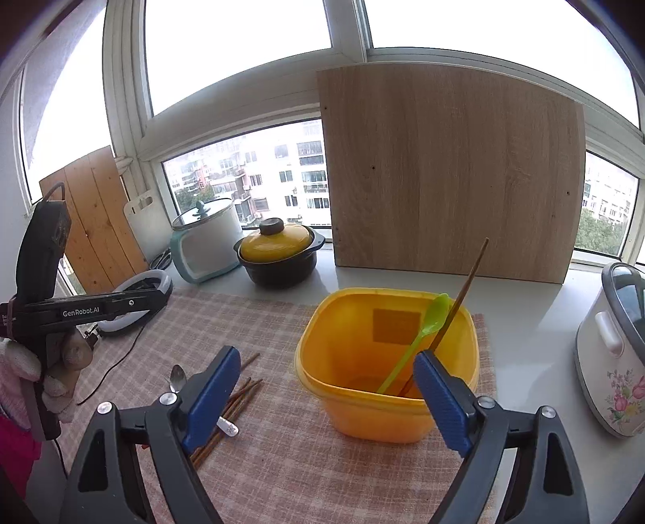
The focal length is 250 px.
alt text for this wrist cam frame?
Gripper over kitchenware by a window
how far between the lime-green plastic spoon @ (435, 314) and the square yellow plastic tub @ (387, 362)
10 cm.
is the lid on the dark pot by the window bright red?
No, the lid on that dark pot is yellow.
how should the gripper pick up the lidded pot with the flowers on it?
Hold it by its side handles and keep it level so the lid doesn't slide off.
